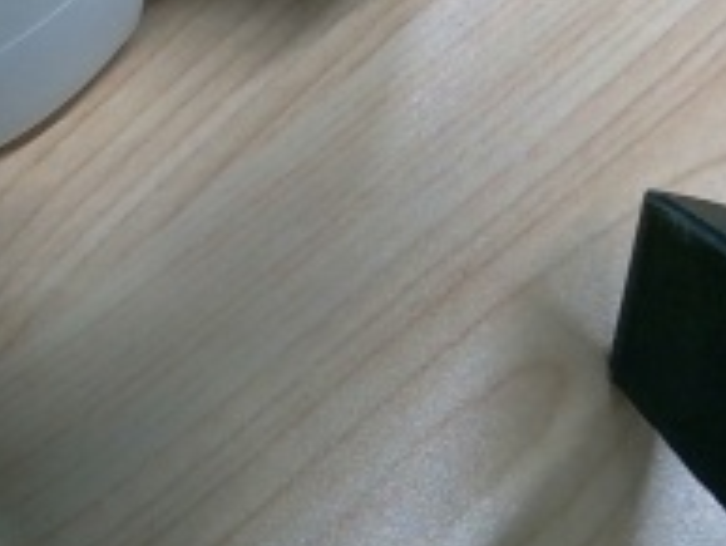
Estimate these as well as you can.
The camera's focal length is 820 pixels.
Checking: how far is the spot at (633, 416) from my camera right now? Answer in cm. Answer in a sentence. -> The camera's distance to the spot at (633, 416) comes out to 10.6 cm.
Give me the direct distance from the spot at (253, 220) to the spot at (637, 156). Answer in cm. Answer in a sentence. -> The spot at (253, 220) and the spot at (637, 156) are 5.5 cm apart.
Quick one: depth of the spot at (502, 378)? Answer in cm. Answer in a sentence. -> In this image, the depth of the spot at (502, 378) is roughly 10.5 cm.
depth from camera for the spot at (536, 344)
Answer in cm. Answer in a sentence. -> Measured from the camera, the spot at (536, 344) is 10.8 cm away.
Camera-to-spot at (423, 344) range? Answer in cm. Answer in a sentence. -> The camera's distance to the spot at (423, 344) comes out to 10.6 cm.
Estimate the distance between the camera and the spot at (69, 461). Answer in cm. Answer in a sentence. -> The spot at (69, 461) appears at a camera distance of 9.3 cm.
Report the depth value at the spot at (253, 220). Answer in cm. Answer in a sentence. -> The spot at (253, 220) lies at roughly 10.9 cm from the camera.
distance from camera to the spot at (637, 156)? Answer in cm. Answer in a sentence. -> The spot at (637, 156) has a depth from the camera of 12.2 cm.
